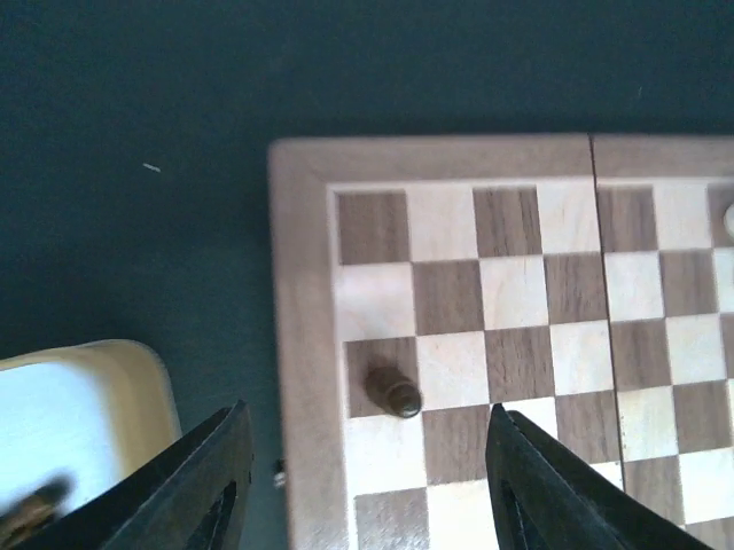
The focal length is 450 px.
Pixel <151, 34> — depth (centimetres)? No need to be exact. Answer in JSON.

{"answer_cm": 20}

How far away from the viewer does pixel <272, 473> sit (centimetres)? No need to be exact. Answer in JSON.

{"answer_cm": 20}

is pixel <236, 138> nearer to camera compared to pixel <304, 448>
Answer in JSON.

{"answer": false}

Less than 30 centimeters from the camera: is that where pixel <93, 495> is? Answer in JSON.

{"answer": true}

Find the real distance, not the image one, between pixel <304, 448> and pixel <272, 473>. Use centimetres. No need to be exact. Answer in JSON.

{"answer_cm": 3}

Give me the depth of pixel <525, 395>. Use centimetres. No need to be exact. Answer in JSON.

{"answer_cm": 19}

Q: distance between pixel <525, 395> and pixel <26, 397> (centimetres)? No need to be exact. Answer in JSON.

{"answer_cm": 21}

